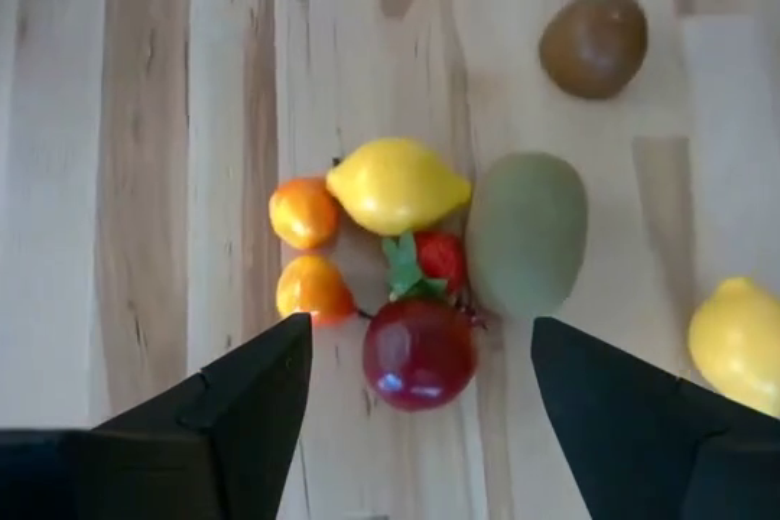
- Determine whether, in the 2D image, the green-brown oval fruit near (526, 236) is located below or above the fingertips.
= above
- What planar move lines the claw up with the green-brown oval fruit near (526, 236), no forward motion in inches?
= right: 1.8; up: 0.1
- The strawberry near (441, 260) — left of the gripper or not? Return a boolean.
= false
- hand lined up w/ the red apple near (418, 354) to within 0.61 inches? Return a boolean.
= false
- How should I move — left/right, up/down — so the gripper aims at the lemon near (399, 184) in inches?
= left: 0.1; up: 0.8
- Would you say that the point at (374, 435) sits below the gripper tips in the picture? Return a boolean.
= true
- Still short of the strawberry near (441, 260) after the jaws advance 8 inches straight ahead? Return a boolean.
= false
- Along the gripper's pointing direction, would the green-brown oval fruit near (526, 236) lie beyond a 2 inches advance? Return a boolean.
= true
